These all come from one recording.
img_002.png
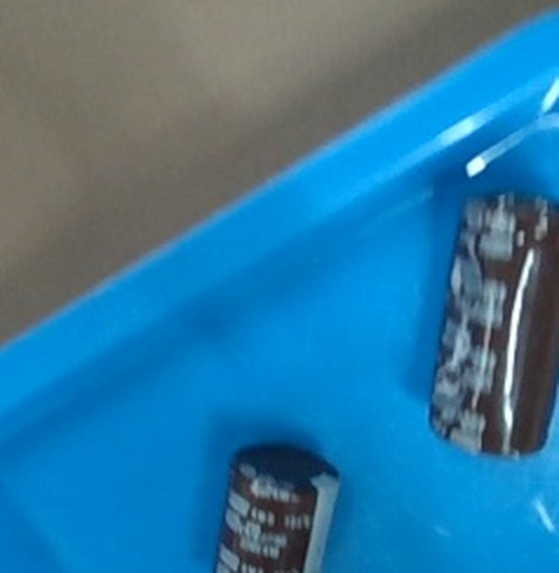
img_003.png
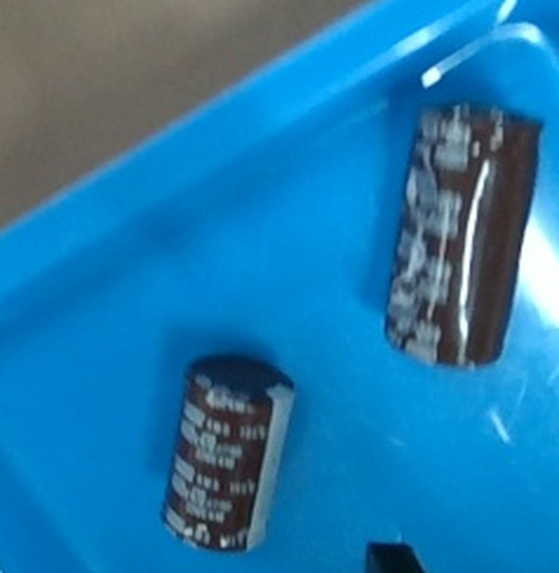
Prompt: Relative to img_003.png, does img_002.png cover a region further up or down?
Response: up

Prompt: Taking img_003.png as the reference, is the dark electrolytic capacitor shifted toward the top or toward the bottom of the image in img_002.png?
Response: toward the bottom

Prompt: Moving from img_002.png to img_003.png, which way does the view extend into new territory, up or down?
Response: down

